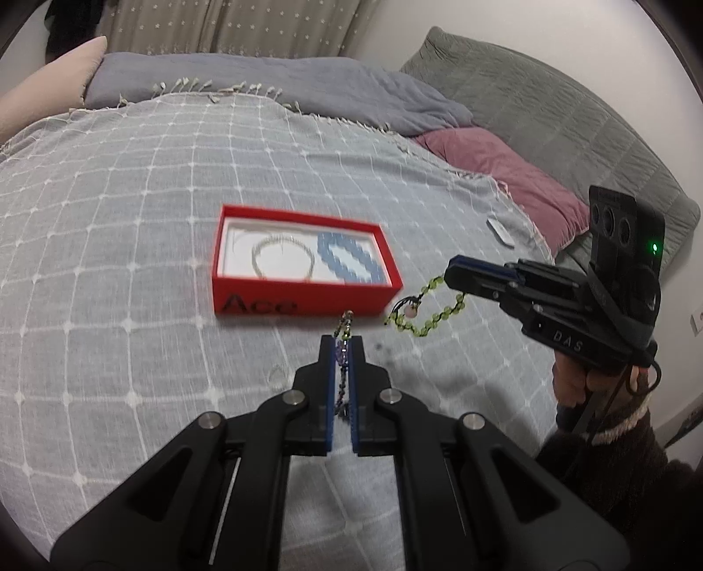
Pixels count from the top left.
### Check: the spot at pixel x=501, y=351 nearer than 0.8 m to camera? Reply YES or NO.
YES.

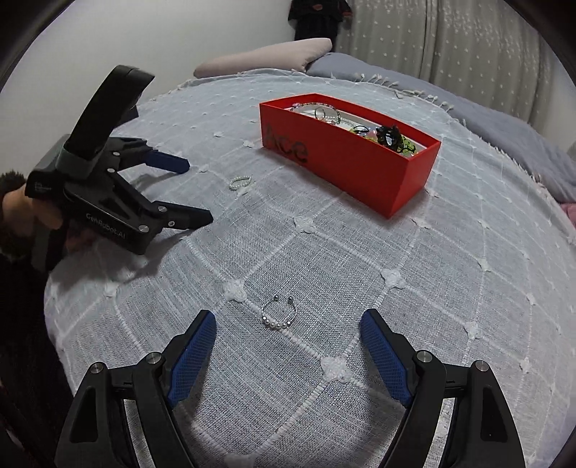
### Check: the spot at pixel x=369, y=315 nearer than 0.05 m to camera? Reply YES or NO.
NO.

